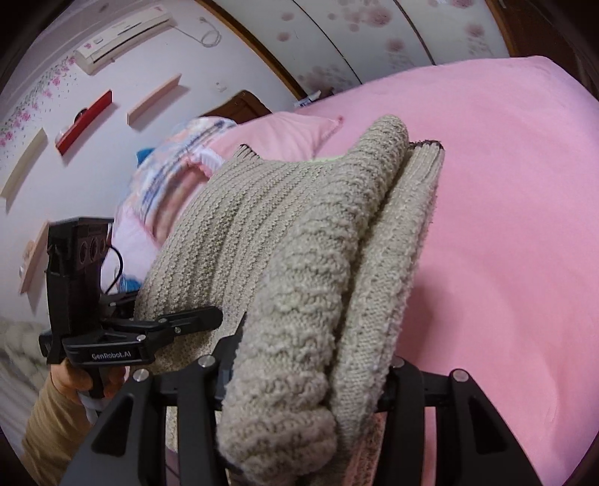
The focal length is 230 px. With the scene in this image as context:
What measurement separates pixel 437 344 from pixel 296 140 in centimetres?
82.3

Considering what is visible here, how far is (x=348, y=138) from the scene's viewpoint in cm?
74.8

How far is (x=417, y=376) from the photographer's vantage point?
66 mm

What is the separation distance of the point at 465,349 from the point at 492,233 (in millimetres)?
178

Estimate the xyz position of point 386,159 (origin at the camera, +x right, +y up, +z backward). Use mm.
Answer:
(36, 42, -86)

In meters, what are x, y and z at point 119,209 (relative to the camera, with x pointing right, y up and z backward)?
(-0.737, 0.197, -0.709)

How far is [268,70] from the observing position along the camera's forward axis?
168.5 cm

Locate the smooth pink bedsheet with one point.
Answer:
(505,223)

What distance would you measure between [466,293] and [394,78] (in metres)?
1.20

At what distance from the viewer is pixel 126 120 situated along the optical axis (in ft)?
3.28

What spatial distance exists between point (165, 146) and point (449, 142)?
40.42 inches

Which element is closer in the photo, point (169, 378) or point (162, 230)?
point (169, 378)

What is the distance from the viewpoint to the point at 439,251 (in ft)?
0.99

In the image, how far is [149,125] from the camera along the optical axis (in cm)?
112.1

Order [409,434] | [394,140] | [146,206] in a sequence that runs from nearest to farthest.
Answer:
[409,434] < [394,140] < [146,206]

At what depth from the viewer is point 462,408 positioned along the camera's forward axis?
48 millimetres

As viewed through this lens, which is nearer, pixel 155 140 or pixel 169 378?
pixel 169 378

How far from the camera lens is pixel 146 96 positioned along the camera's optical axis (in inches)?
37.54
